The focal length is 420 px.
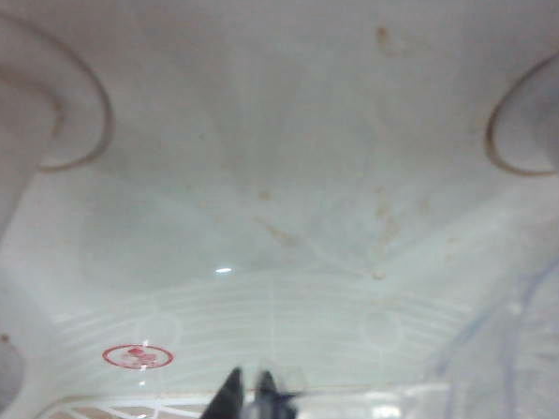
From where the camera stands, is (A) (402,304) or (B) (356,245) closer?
(B) (356,245)

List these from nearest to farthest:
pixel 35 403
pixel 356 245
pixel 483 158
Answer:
pixel 483 158 → pixel 356 245 → pixel 35 403

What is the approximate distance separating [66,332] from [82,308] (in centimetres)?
1.8

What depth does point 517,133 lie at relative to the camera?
0.275ft

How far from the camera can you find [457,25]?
66 millimetres

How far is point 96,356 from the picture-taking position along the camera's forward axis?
15.7 centimetres

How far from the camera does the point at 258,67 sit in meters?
0.071

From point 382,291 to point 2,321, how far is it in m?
0.117

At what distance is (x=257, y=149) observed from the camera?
0.085m

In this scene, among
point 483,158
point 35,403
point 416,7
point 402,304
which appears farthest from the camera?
point 35,403

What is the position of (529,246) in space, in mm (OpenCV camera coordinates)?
(69, 10, 117)

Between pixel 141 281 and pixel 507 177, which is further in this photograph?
pixel 141 281

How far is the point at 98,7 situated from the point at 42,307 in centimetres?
9.7

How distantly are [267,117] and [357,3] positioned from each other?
25 millimetres

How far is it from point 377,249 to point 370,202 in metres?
0.020

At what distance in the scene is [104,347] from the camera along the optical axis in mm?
152

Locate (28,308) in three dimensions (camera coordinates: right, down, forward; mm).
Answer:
(-74, 29, 127)

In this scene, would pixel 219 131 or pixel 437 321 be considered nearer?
pixel 219 131

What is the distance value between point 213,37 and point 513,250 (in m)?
0.099

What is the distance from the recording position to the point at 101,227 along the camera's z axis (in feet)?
0.331

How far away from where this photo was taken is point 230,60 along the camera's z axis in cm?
7.0

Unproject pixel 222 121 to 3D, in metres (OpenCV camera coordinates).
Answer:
(-0.011, -0.016, 0.079)

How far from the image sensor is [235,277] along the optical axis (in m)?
0.121
